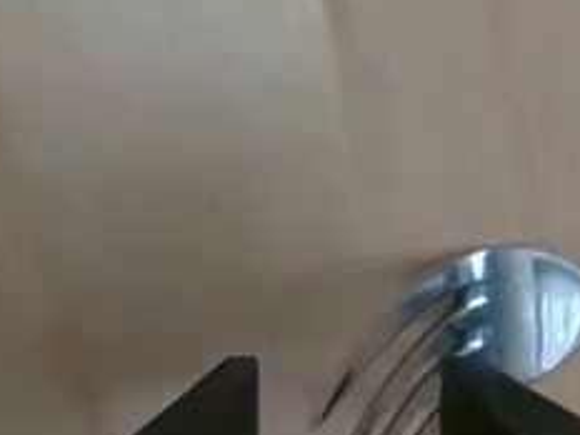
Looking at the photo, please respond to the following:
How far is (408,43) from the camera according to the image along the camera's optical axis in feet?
0.387

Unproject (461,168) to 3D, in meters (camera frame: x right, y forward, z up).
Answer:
(0.026, 0.125, 0.007)

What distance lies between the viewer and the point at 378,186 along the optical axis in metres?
0.120

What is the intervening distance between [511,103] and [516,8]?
1.4 cm

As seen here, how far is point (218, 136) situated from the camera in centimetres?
10.8

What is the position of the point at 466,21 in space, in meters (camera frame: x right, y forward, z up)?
(0.026, 0.121, 0.029)

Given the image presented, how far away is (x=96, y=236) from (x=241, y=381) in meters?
0.028

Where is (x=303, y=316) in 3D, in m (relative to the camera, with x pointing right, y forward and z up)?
(0.002, 0.118, -0.015)

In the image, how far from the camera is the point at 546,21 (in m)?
0.127

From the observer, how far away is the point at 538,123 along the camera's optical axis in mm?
130

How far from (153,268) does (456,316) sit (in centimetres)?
5.1

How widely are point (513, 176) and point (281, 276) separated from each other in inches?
1.66

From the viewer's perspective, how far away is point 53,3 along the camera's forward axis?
0.318 ft

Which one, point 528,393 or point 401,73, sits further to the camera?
point 401,73

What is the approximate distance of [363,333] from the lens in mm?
123

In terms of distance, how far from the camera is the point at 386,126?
119mm

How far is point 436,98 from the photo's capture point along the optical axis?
0.121m

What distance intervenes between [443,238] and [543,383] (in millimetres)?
36

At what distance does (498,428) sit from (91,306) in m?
0.053

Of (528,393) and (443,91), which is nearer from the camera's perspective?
(528,393)
